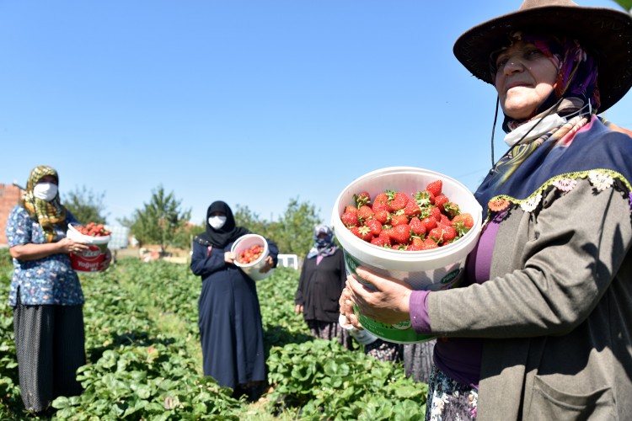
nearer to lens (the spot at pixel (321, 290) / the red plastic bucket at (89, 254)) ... the red plastic bucket at (89, 254)
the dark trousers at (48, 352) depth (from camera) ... 4.27 m
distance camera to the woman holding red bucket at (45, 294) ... 4.24 m
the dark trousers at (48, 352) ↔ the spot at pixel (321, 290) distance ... 2.44 m
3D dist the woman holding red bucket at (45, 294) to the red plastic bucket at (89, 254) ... 0.37 m
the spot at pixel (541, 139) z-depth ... 2.03 m
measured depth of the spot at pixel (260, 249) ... 5.02 m
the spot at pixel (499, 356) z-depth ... 1.95 m
